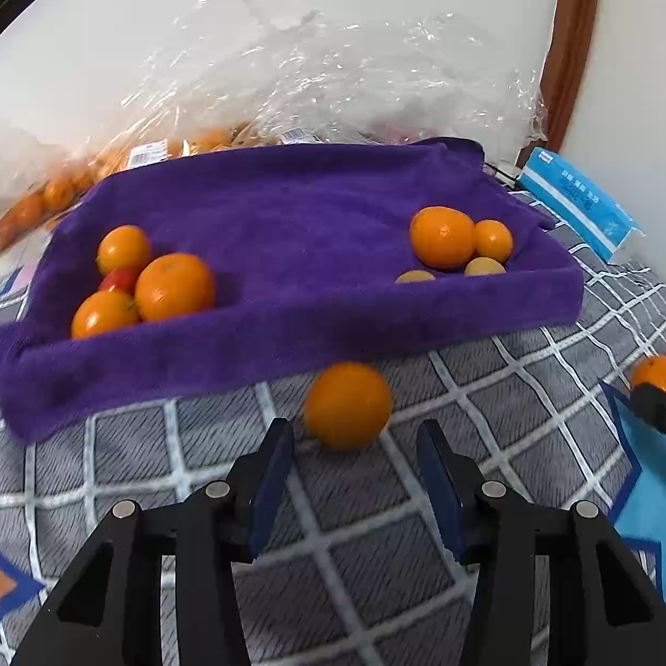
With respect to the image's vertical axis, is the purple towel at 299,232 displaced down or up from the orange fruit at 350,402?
up
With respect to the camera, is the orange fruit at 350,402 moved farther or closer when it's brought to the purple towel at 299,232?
farther
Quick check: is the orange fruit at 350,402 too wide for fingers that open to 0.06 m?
no
